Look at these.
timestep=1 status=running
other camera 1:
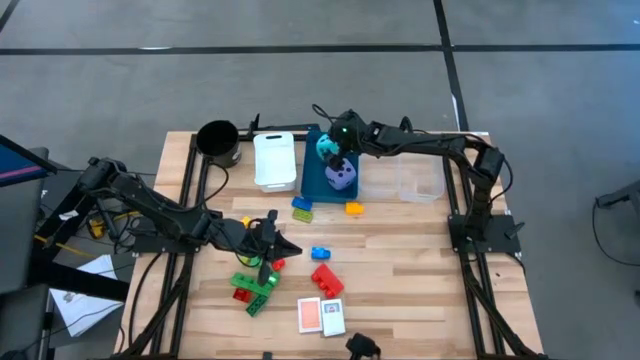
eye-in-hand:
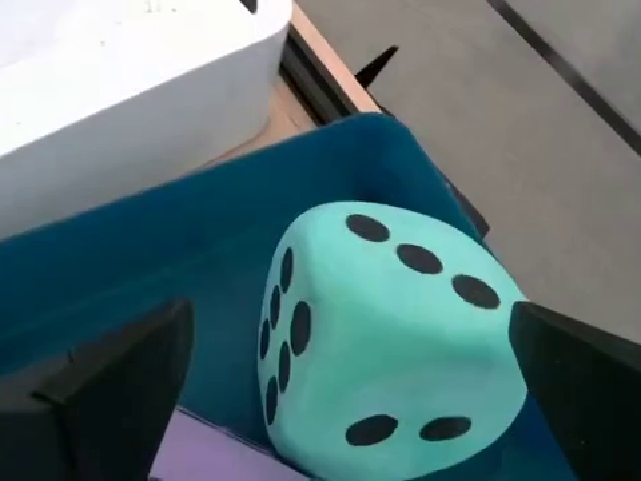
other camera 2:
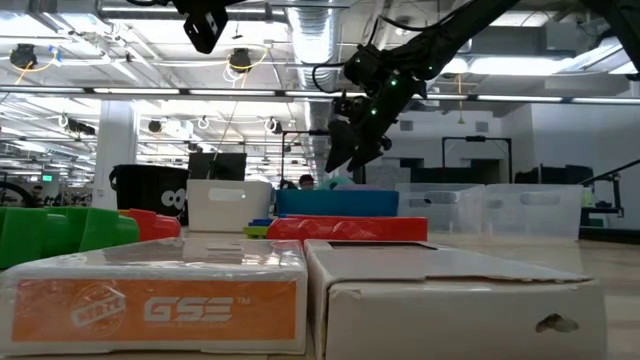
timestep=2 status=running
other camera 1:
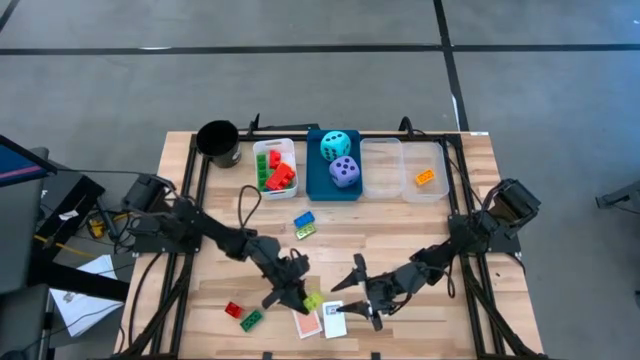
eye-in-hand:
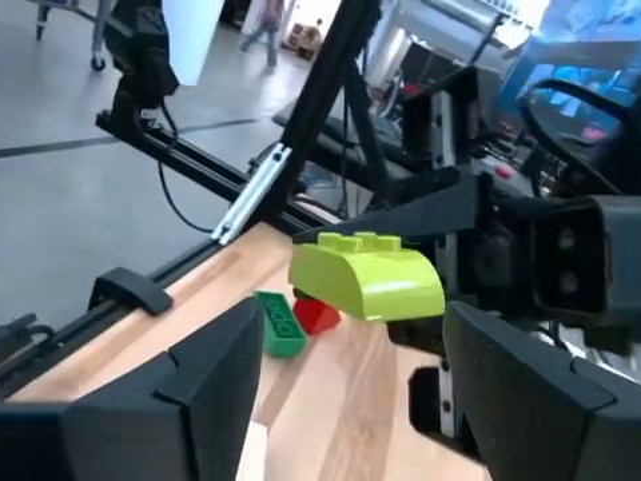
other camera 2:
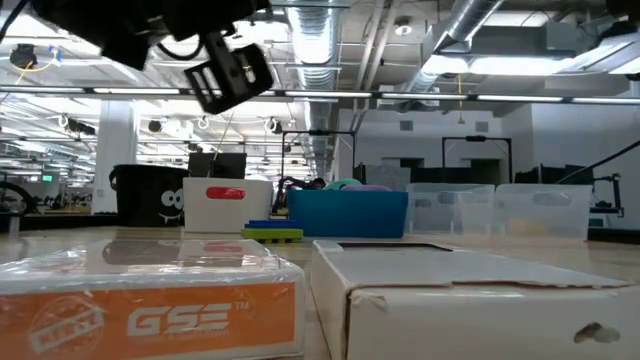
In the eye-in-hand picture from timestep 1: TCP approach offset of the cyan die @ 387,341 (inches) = 0.4
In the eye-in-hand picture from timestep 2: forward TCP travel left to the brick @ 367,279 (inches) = 1.1
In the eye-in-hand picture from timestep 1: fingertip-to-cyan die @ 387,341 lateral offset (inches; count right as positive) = 0.4
